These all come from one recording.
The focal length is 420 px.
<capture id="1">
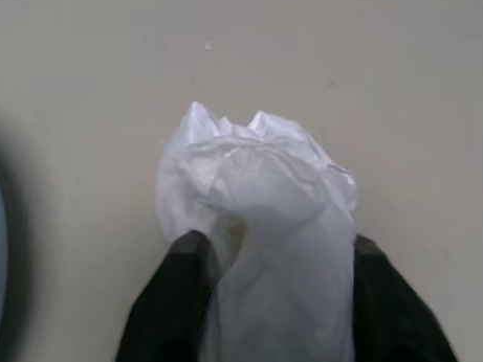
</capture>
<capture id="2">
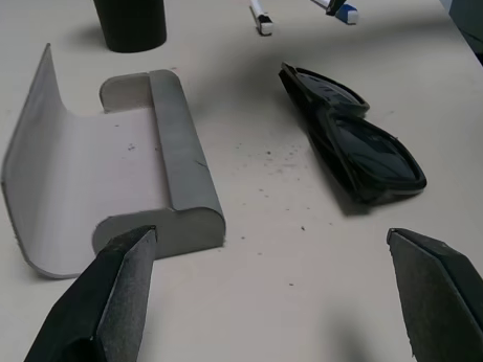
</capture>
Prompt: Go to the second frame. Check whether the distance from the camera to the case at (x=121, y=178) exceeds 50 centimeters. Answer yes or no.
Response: no

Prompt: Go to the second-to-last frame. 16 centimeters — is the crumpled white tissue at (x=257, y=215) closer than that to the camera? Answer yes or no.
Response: yes

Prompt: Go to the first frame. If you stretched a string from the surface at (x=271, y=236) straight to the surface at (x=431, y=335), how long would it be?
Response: My estimate is 3.7 centimeters.

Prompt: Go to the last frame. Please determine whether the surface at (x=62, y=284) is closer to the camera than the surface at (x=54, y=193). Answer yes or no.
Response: yes

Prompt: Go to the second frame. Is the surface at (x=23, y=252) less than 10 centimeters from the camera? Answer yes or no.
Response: no

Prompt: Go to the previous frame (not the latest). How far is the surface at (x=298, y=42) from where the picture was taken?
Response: The camera is 16.3 centimeters from the surface at (x=298, y=42).

